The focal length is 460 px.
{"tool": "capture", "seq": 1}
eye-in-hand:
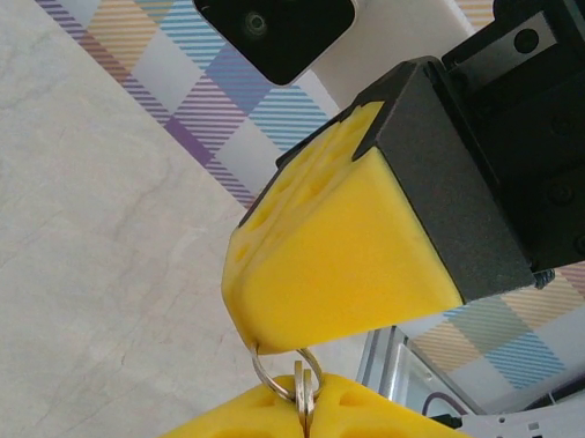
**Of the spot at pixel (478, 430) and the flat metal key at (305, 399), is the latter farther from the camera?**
Nope

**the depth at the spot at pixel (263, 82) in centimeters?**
64.3 cm

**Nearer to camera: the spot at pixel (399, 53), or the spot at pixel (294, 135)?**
The spot at pixel (399, 53)

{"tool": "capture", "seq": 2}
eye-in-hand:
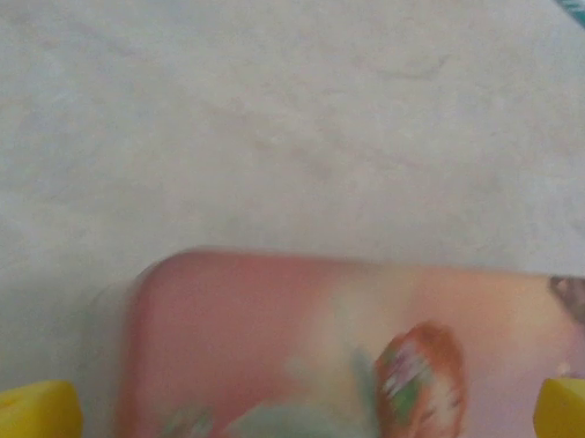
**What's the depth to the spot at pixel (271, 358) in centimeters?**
9.1 cm

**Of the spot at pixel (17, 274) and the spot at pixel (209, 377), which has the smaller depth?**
The spot at pixel (209, 377)

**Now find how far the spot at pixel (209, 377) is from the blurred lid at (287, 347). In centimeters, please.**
1.7 cm

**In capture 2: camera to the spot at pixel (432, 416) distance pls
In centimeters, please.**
11.1 cm

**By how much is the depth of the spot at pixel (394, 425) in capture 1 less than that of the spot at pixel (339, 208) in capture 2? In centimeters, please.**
14.8 cm

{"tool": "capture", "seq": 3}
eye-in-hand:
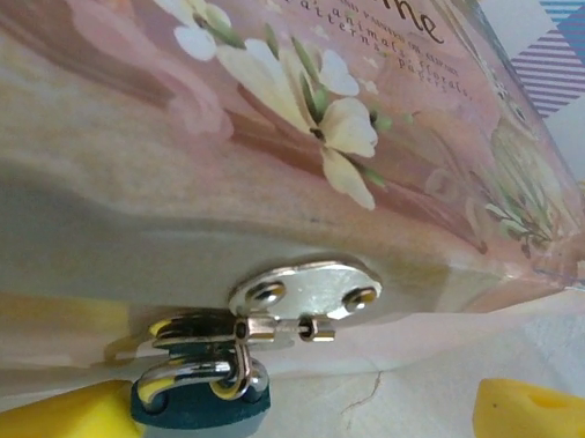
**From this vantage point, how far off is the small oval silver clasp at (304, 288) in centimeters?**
5.8 cm

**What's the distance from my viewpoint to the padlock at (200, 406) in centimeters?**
7.9 cm

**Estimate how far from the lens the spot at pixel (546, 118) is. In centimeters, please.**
56.1 cm

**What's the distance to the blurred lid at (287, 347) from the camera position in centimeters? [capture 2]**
9.4 cm

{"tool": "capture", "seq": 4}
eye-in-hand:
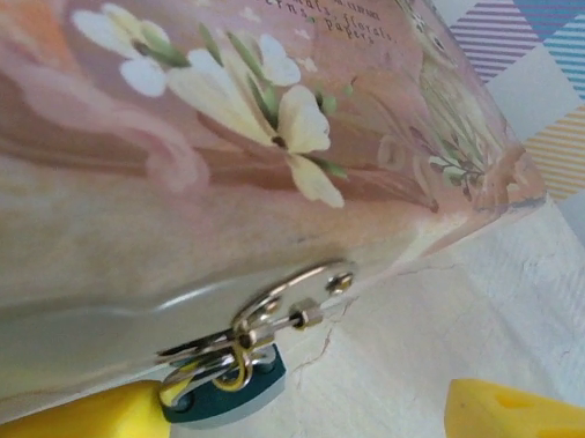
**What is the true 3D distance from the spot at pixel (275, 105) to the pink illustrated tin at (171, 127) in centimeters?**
2.0 cm

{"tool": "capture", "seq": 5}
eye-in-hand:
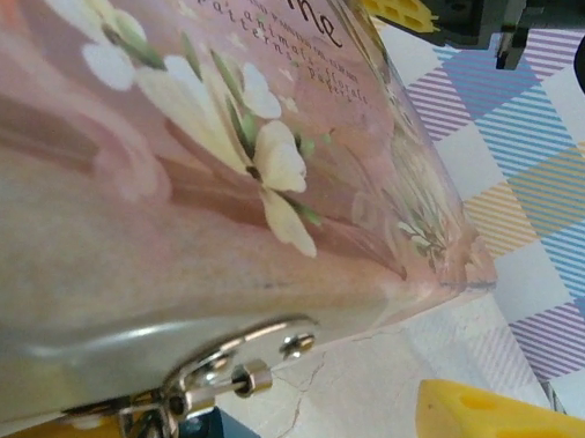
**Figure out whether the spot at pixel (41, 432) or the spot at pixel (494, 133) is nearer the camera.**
The spot at pixel (41, 432)

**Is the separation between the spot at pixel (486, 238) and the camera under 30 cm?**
Nope

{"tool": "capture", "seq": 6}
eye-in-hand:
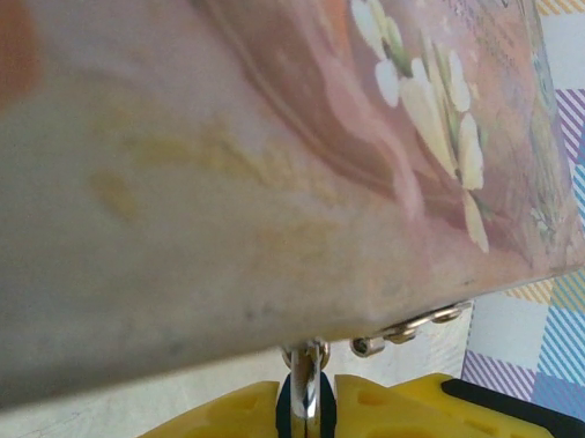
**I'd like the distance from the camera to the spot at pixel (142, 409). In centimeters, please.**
19.0 cm

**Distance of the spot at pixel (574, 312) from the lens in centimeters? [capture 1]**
64.3 cm

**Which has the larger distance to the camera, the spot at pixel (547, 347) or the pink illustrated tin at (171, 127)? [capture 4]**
The spot at pixel (547, 347)

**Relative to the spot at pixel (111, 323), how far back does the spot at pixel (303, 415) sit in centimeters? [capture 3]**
7.0 cm

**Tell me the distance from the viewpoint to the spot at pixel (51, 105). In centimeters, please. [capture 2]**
16.0 cm

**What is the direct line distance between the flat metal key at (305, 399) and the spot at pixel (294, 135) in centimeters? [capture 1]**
60.1 cm

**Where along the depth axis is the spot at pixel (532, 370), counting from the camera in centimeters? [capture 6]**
56.7 cm

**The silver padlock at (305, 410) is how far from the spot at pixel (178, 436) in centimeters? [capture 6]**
2.0 cm

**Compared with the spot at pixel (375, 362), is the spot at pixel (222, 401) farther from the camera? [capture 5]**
Nope

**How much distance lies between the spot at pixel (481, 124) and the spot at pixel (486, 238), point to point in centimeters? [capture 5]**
15.2 cm

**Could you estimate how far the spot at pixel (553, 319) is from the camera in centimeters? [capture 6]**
55.1 cm

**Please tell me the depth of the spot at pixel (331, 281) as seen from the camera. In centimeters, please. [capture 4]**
7.2 cm

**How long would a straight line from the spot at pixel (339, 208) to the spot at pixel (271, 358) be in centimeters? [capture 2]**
13.2 cm

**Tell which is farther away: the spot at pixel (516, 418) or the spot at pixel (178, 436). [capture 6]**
The spot at pixel (516, 418)

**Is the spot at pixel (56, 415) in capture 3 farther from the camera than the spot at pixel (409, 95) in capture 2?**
Nope

